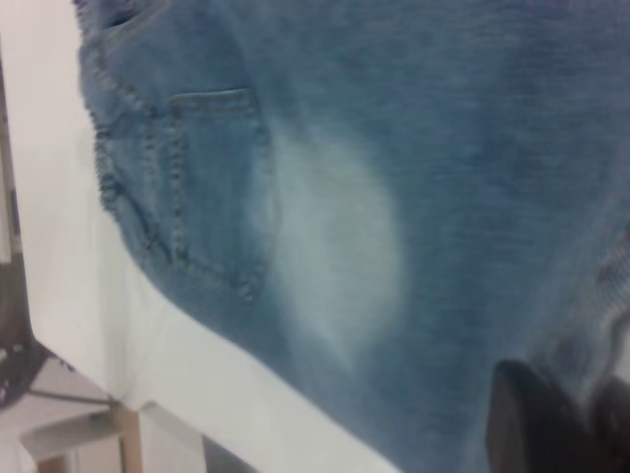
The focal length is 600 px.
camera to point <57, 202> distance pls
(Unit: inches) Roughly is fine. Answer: About 25 inches.
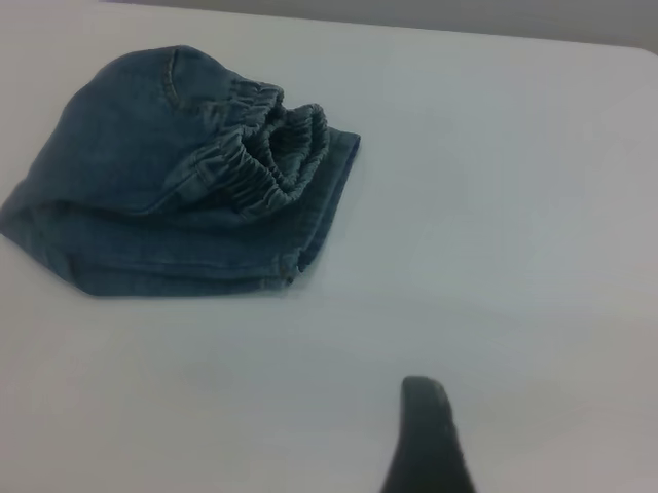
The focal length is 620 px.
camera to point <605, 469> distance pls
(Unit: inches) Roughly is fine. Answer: About 17 inches.
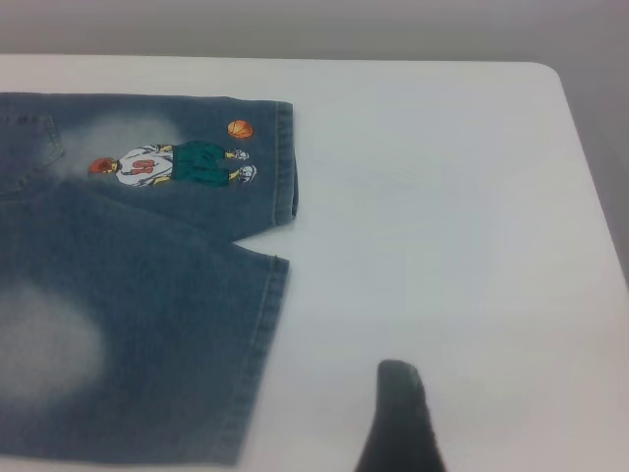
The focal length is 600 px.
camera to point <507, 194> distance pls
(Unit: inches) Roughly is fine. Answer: About 24 inches.
